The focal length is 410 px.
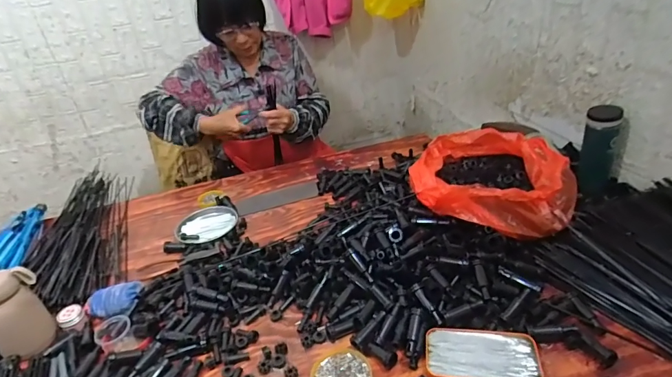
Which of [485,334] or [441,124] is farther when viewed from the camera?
[441,124]

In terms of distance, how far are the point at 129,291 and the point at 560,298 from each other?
2.316ft

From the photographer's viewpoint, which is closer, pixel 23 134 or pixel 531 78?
pixel 531 78

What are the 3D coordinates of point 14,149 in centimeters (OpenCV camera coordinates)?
(-138.0, -16.7, 176.1)

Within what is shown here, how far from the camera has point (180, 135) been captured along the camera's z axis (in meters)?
1.239

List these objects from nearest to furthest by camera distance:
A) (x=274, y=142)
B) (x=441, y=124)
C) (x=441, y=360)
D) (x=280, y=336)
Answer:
(x=441, y=360) → (x=280, y=336) → (x=274, y=142) → (x=441, y=124)

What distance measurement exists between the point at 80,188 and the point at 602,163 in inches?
52.24

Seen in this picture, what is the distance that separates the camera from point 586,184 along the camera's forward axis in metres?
0.867

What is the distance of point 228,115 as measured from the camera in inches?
48.08

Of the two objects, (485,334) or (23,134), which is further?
(23,134)

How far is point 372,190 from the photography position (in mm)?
954

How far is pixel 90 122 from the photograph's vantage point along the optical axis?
176.6cm

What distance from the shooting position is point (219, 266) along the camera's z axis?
2.464 feet

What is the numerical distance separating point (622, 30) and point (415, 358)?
716mm

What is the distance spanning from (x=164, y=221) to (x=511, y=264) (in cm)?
77.7

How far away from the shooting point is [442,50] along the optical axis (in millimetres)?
1505

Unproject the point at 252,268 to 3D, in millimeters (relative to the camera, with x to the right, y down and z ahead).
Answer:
(-147, 141, 723)

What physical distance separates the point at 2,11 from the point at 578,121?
1.936 metres

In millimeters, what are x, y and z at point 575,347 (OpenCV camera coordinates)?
(330, 219, 565)

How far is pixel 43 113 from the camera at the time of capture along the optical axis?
1.689 meters

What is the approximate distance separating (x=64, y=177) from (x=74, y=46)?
1.959 ft

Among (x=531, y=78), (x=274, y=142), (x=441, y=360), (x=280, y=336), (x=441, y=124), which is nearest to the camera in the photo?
(x=441, y=360)

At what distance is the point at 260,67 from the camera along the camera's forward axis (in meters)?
1.362
